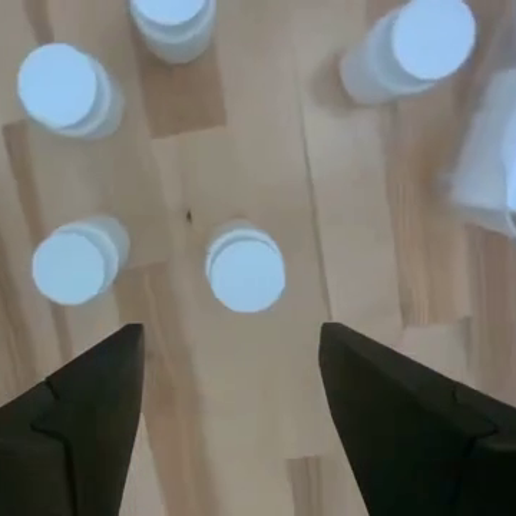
With x increasing to the right across the image, is the x-coordinate of the bottle at (247, 274) less than that of the cap at (59, 78)?
no
From the camera's view, to which side is the cap at (59, 78) displaced from the gripper, left or right?
left
